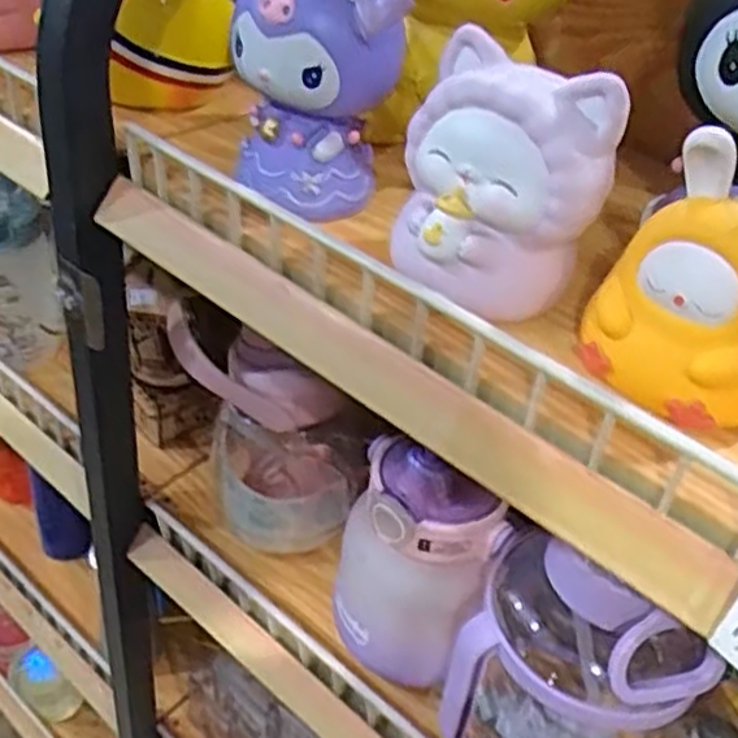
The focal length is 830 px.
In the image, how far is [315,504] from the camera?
0.612m

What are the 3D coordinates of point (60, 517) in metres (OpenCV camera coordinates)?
(-0.365, 0.175, 0.988)

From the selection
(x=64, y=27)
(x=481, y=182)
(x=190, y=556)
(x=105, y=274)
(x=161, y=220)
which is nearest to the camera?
(x=481, y=182)

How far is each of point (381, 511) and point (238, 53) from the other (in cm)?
26.4

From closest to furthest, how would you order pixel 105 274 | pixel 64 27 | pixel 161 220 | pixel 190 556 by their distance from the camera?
pixel 64 27
pixel 161 220
pixel 105 274
pixel 190 556

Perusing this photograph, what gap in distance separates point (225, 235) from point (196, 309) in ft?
0.691

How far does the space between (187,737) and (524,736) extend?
1.534 feet

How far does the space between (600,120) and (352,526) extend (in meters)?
0.294

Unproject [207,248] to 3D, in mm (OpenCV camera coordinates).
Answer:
(-85, -63, 430)

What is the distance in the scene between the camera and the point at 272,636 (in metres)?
0.589

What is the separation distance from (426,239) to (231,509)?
32.9 cm

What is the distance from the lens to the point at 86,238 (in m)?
0.485

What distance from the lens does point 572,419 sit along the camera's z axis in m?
0.353

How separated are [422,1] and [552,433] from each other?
0.776 feet

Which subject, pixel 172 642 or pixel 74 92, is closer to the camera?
pixel 74 92

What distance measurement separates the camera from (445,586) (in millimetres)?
505

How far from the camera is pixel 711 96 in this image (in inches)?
15.22

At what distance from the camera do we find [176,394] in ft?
2.286

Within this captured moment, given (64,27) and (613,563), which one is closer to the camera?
(613,563)

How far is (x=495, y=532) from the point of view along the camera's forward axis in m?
0.489

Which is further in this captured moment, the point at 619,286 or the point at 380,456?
the point at 380,456

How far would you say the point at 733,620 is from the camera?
0.987 ft

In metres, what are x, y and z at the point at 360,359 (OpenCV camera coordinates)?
(-0.004, -0.005, 0.389)
